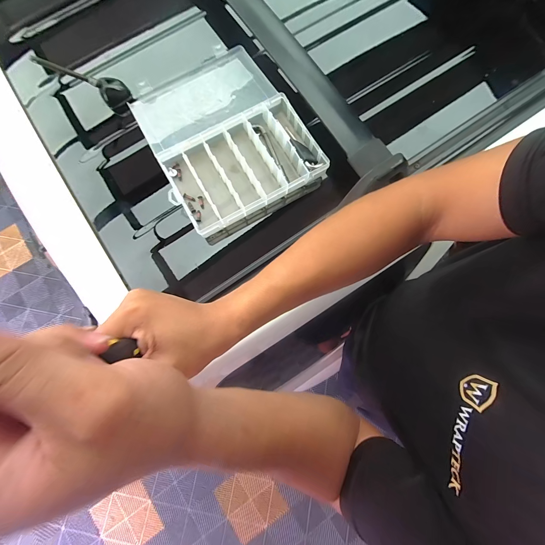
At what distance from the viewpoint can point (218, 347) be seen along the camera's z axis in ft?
0.77

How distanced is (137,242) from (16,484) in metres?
0.50

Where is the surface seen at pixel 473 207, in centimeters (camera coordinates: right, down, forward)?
(17.2, -5.6, 22.0)

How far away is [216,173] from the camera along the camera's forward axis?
0.50 m

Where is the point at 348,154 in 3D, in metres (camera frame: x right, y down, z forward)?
(0.139, -0.215, 0.466)

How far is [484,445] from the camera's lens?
16.7cm

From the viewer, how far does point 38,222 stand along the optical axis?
1.709ft

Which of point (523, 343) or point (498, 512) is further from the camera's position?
point (523, 343)

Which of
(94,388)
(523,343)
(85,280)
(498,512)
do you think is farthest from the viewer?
(85,280)

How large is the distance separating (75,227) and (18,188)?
0.421ft

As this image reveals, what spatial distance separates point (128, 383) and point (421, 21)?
180.6cm

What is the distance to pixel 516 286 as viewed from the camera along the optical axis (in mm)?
202

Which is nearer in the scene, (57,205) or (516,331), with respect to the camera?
(516,331)

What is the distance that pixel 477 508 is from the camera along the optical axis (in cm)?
16.2

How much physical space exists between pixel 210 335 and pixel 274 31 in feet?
2.06

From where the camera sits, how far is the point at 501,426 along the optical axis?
0.16 m

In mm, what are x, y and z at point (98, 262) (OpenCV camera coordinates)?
(-362, -21, 533)

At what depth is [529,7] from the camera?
69.0 centimetres

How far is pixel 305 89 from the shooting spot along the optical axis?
488 mm

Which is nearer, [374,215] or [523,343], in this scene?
[523,343]

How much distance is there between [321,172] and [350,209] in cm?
24.3

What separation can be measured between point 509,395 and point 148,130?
0.65 m

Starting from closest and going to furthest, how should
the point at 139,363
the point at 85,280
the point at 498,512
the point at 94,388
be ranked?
the point at 94,388, the point at 139,363, the point at 498,512, the point at 85,280
